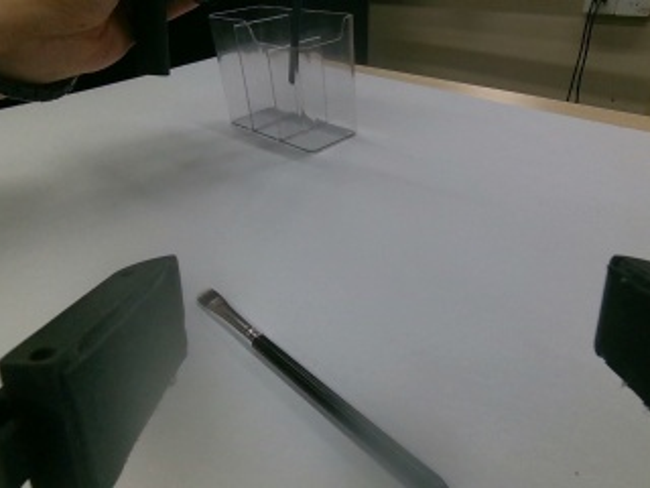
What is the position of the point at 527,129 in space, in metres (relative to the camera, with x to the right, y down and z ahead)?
(0.182, -0.103, 0.387)

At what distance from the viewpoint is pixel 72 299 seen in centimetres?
25.1

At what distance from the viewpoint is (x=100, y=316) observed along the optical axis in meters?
0.068

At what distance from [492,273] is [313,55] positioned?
8.57 inches

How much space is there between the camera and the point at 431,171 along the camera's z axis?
0.336 m

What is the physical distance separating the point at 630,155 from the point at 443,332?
0.249 metres

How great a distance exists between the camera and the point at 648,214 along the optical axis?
0.264m

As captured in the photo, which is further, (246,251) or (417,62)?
(417,62)

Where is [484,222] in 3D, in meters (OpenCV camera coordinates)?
(0.101, -0.013, 0.274)

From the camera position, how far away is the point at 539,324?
0.662 feet

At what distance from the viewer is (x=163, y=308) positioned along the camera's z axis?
0.083 meters

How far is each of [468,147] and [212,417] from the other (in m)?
0.291

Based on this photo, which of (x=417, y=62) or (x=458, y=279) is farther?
(x=417, y=62)

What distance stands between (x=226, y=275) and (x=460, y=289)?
0.425 feet

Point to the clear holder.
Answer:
(285,78)

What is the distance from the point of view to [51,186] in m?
0.371

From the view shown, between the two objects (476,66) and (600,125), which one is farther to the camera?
(476,66)

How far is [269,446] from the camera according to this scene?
0.551ft
